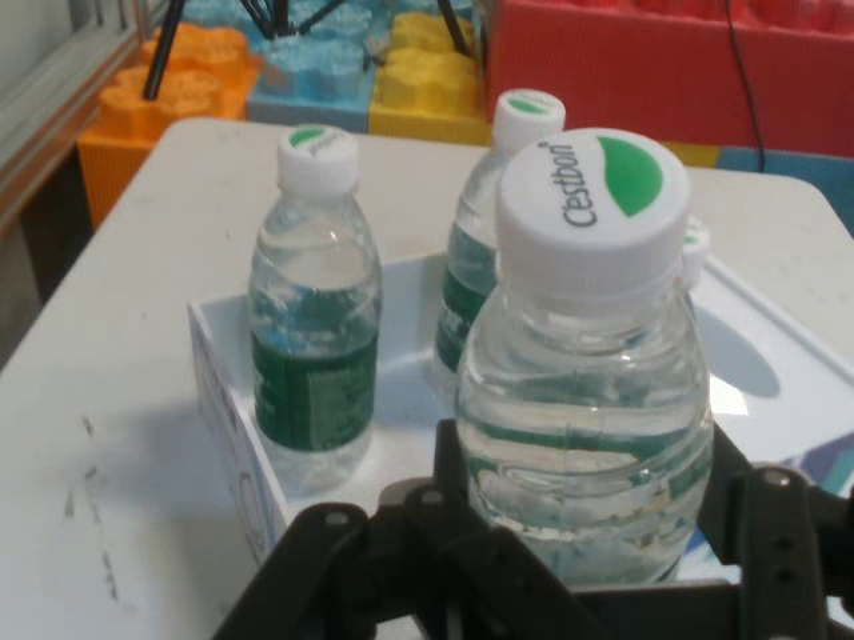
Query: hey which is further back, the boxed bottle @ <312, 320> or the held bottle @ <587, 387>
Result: The boxed bottle
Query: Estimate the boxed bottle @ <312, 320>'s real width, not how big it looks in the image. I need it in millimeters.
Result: 58 millimeters
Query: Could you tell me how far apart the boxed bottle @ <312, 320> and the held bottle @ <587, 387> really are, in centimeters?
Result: 22 centimeters
